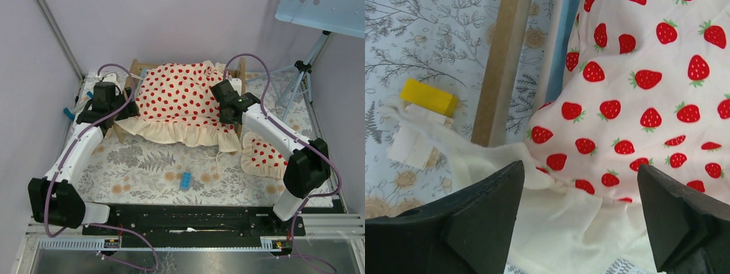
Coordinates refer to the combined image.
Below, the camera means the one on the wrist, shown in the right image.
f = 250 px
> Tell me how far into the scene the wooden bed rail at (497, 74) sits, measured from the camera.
The depth is 17.2 centimeters.
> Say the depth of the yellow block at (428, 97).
It's roughly 27.2 centimeters from the lens.
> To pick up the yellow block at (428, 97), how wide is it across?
It measures about 2.4 centimeters.
